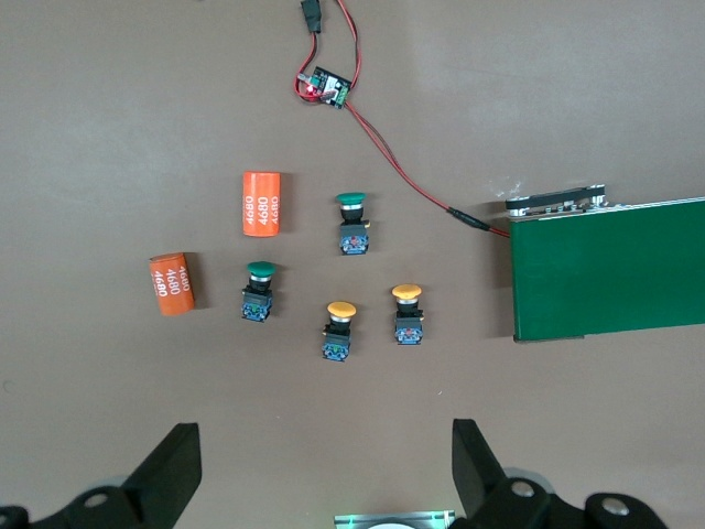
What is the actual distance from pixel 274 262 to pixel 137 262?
0.666 feet

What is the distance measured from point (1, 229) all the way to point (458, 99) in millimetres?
666

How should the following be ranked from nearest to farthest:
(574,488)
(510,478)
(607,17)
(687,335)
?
1. (510,478)
2. (607,17)
3. (687,335)
4. (574,488)

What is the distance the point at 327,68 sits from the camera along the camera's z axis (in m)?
0.532

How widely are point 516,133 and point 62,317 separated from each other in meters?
0.700

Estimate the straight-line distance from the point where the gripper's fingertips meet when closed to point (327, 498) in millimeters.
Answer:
607

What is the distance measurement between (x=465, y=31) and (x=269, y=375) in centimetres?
53.3

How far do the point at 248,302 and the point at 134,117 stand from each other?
0.947 ft

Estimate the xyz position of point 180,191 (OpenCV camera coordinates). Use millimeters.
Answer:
(-242, -107, 584)

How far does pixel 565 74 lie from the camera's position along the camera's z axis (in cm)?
51.3

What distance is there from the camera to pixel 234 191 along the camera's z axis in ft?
1.901

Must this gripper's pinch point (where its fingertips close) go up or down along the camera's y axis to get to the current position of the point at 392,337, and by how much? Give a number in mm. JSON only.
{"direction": "down", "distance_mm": 36}

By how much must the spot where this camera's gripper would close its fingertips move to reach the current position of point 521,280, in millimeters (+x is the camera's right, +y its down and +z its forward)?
(209, -49, 346)

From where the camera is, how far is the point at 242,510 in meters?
0.705

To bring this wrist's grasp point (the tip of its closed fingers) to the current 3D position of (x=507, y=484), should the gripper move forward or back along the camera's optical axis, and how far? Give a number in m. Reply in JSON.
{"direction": "back", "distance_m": 0.055}

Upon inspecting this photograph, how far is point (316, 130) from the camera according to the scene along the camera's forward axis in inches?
21.71

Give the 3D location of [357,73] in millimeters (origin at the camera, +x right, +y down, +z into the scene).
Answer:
(2, -244, 529)

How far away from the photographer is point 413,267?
23.07 inches

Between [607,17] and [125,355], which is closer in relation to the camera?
[607,17]

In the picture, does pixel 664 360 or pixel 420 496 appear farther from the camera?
pixel 420 496

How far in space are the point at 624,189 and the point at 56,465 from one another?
961 millimetres

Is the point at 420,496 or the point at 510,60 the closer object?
the point at 510,60

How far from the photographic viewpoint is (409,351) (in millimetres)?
615

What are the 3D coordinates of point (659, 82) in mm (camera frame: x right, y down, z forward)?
(363, -224, 507)

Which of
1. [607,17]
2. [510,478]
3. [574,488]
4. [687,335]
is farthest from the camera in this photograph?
[574,488]

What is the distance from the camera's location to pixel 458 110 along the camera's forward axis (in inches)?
20.95

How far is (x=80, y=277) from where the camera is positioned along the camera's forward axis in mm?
625
